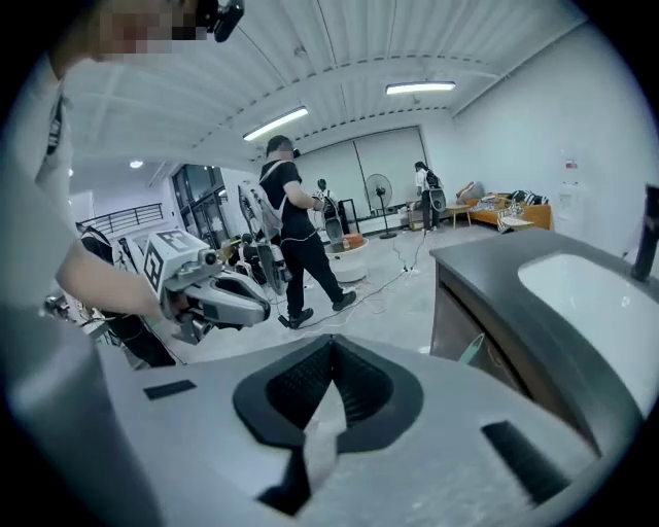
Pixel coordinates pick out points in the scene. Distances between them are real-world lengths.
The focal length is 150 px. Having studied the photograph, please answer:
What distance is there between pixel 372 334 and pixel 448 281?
923 mm

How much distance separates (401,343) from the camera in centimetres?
93.6

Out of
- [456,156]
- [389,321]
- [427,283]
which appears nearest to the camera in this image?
[389,321]

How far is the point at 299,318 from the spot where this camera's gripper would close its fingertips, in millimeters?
1387

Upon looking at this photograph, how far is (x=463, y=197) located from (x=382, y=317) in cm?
345.6

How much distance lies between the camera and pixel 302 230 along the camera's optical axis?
1.031m

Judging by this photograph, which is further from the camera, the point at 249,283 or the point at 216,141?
the point at 216,141

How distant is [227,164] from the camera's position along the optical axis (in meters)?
3.007

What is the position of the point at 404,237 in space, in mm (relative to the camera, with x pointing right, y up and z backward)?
(1553, 445, -3163)

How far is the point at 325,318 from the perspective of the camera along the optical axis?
55.16 inches

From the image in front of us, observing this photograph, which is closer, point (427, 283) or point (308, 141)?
point (427, 283)

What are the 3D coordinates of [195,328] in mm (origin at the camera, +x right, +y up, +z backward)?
(-202, -105, -174)

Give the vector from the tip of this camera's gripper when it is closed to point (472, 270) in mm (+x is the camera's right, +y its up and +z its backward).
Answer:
(293, 28, -148)

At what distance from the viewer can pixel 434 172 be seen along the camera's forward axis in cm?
314.0

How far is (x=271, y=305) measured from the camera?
188.2 cm

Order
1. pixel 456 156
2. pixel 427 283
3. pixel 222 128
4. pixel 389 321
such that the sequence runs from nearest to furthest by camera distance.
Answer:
pixel 389 321 < pixel 427 283 < pixel 222 128 < pixel 456 156

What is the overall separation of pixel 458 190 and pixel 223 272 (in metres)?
4.694

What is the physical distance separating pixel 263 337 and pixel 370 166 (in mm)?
4228

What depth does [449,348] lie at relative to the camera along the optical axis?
339 millimetres

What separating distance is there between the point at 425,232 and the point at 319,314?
286.7 cm

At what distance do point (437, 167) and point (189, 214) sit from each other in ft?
30.065

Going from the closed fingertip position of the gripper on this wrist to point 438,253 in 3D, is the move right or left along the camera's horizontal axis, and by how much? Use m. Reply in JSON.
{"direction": "right", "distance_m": 0.284}

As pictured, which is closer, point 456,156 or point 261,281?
point 261,281

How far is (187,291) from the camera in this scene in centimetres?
15.1

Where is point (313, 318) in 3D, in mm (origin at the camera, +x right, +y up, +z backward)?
(-177, -588, -1445)

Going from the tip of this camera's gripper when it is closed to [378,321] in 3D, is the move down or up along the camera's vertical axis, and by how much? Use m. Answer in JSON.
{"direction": "down", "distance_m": 0.469}

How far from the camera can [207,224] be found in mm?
5270
